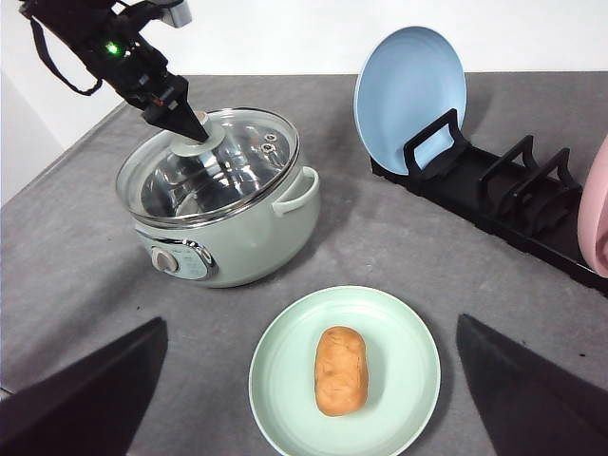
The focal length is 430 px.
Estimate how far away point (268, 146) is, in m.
0.603
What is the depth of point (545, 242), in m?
0.515
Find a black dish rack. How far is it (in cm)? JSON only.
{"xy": [513, 200], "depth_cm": 51.4}
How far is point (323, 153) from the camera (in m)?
0.751
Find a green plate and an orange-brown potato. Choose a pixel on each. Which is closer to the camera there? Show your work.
Green plate: pixel (285, 379), depth ≈ 47.1 cm
Orange-brown potato: pixel (340, 371), depth ≈ 41.4 cm
Depths: 41.4 < 47.1
Answer: orange-brown potato
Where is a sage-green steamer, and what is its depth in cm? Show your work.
Location: (247, 247)
Edges: (141, 239), (298, 160)
Size in the image = √((298 − 141)² + (239 − 160)²) = 176 px
Real size ≈ 21.5 cm
Depth = focal length × real size / size in the image = 430 × 21.5 / 176 = 52.5 cm
